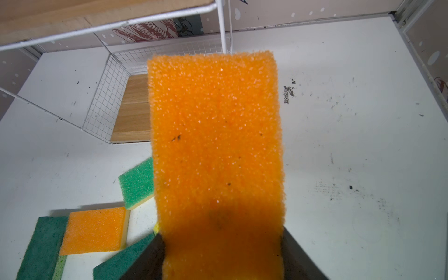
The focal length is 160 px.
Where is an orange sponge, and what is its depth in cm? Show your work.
Location: (216, 145)
Opposite edges: (153, 171), (283, 164)
Size in pixels = √((283 - 153)² + (171 - 164)²) = 130 px
True size ≈ 6.6 cm
Distance from the camera = focal length × true size / size in pixels = 160 × 6.6 / 130 = 8.1 cm
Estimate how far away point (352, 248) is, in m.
0.250
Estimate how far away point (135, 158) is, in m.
0.361
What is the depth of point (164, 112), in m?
0.079
